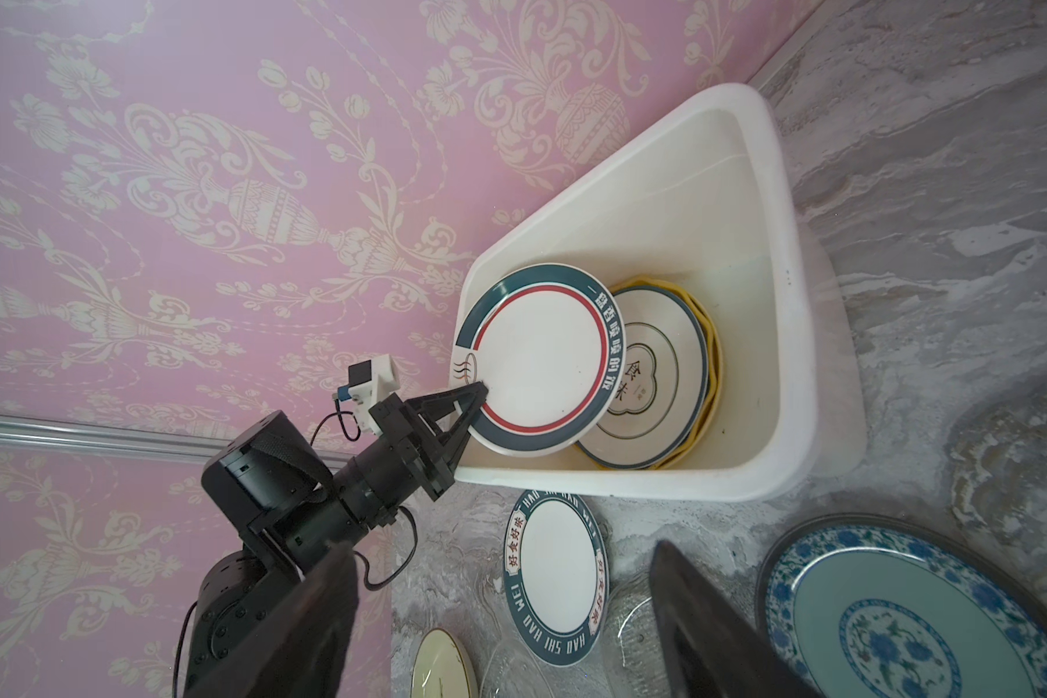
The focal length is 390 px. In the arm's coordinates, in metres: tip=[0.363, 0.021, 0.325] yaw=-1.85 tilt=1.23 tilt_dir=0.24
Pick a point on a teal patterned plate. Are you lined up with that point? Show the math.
Teal patterned plate: pixel (890, 616)
Spot straight below the gripper: (886, 572)
Offset right in the picture ≈ -0.007 m
Offset up in the picture ≈ -0.024 m
Picture right, in the arm's axes = (cos(yaw), sin(yaw)) = (cos(-1.85), sin(-1.85)) = (-0.276, -0.961)
Picture up, in the arm's axes = (-sin(yaw), cos(yaw)) = (0.961, -0.276)
Move = offset right × picture right + offset up × picture up = -0.007 × (-0.276, -0.961) + (-0.024) × (0.961, -0.276) = (-0.021, 0.013) m
Goal = tip + move = (0.363, 0.021) + (-0.021, 0.013) = (0.342, 0.034) m
Length of the move = √((-0.021)² + 0.013²) = 0.025 m
Lined up (within 0.02 m)? 0.025 ≥ 0.02, so no
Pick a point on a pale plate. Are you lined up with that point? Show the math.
Pale plate: pixel (541, 333)
Spot straight below the gripper: (886, 572)
Offset right in the picture ≈ -0.164 m
Offset up in the picture ≈ 0.193 m
Picture right, in the arm's axes = (cos(yaw), sin(yaw)) = (cos(-1.85), sin(-1.85)) = (-0.276, -0.961)
Picture up, in the arm's axes = (-sin(yaw), cos(yaw)) = (0.961, -0.276)
Move = offset right × picture right + offset up × picture up = -0.164 × (-0.276, -0.961) + 0.193 × (0.961, -0.276) = (0.231, 0.104) m
Goal = tip + move = (0.363, 0.021) + (0.231, 0.104) = (0.594, 0.125) m
Length of the move = √(0.231² + 0.104²) = 0.253 m
Lined up (within 0.02 m)? 0.253 ≥ 0.02, so no
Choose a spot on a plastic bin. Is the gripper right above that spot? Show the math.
Plastic bin: pixel (681, 212)
Spot straight below the gripper: (886, 572)
Offset right in the picture ≈ -0.018 m
Offset up in the picture ≈ 0.243 m
Picture right, in the arm's axes = (cos(yaw), sin(yaw)) = (cos(-1.85), sin(-1.85)) = (-0.276, -0.961)
Picture up, in the arm's axes = (-sin(yaw), cos(yaw)) = (0.961, -0.276)
Move = offset right × picture right + offset up × picture up = -0.018 × (-0.276, -0.961) + 0.243 × (0.961, -0.276) = (0.238, -0.050) m
Goal = tip + move = (0.363, 0.021) + (0.238, -0.050) = (0.601, -0.029) m
Length of the move = √(0.238² + (-0.050)²) = 0.243 m
Lined up (within 0.02 m)? 0.243 ≥ 0.02, so no
